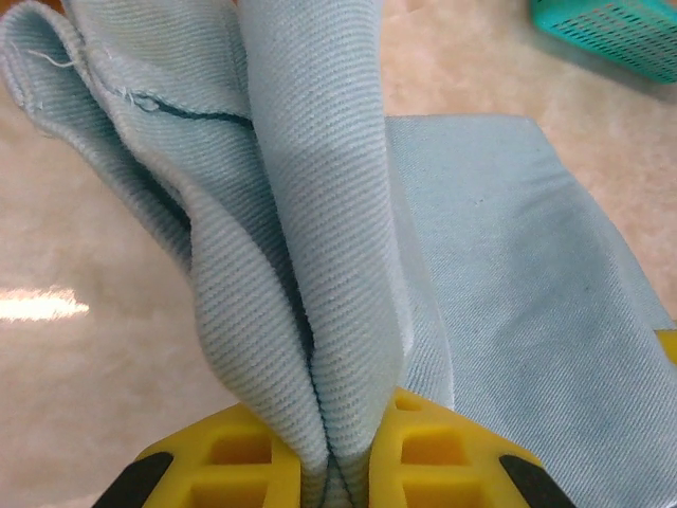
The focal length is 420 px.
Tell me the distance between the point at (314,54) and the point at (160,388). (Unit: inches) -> 9.4 in
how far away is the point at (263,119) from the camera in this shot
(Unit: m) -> 0.075 m
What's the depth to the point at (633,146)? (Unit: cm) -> 52.7 cm
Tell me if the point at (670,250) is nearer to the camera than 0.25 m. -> no
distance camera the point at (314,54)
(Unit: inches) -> 2.8 in
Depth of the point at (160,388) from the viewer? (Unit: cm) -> 25.3 cm
